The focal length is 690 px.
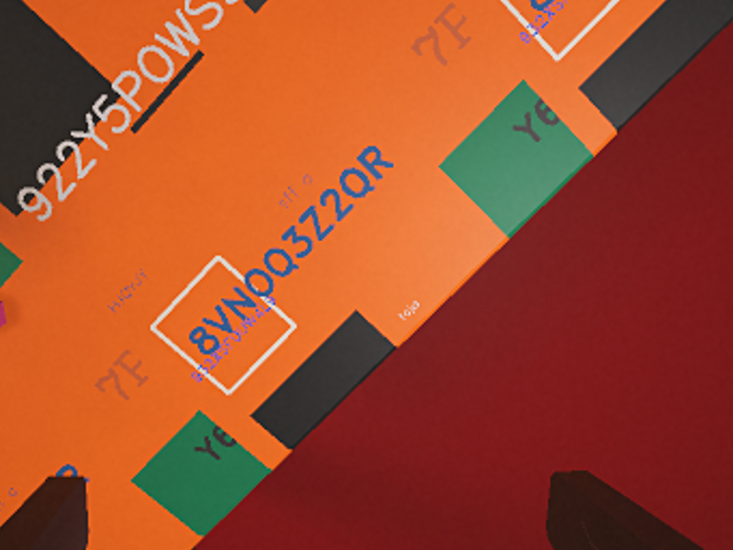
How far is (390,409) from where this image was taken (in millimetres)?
1045

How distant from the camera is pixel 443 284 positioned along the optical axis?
0.24 m

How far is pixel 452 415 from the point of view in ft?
3.48

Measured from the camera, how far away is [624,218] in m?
1.03

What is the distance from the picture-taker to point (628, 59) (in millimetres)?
229

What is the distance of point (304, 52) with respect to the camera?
0.21 m

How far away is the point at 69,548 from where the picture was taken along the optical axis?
0.312 ft

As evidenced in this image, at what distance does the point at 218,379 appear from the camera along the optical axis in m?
0.23

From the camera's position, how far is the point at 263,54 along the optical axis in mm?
212

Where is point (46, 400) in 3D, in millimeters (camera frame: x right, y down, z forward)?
(-110, 44, 225)
